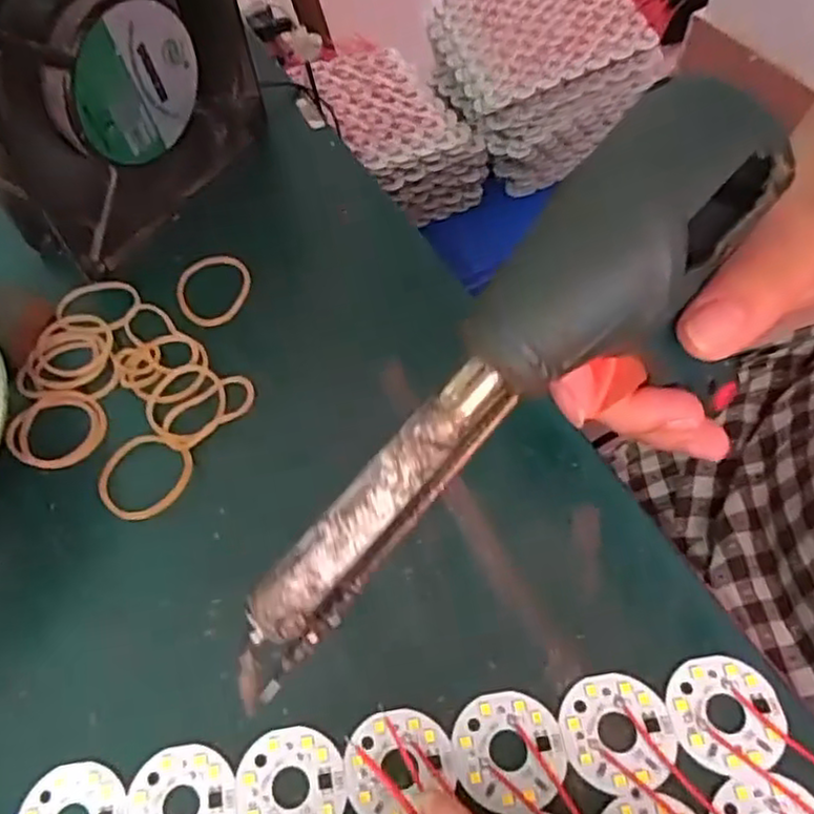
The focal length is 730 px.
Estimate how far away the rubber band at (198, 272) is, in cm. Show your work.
Edge pixels: (175, 290), (251, 290)
Real size: about 3.2 cm
Apparent size = 251 - 175 = 76 px
Depth = focal length * real size / apparent size = 730 * 3.2 / 76 = 30.7 cm
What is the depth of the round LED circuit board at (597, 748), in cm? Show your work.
Edge pixels: (614, 673), (614, 797)
Real size: about 3.4 cm
Apparent size = 797 - 673 = 124 px
Depth = focal length * real size / apparent size = 730 * 3.4 / 124 = 20.0 cm
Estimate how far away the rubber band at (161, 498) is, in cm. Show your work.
Edge pixels: (98, 476), (192, 476)
Real size: about 3.3 cm
Apparent size = 192 - 98 = 94 px
Depth = focal length * real size / apparent size = 730 * 3.3 / 94 = 25.6 cm
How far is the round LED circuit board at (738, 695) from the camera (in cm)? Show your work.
Edge pixels: (671, 715), (785, 716)
Real size: about 3.2 cm
Apparent size = sqrt((785 - 671)^2 + (716 - 715)^2) = 114 px
Depth = focal length * real size / apparent size = 730 * 3.2 / 114 = 20.5 cm
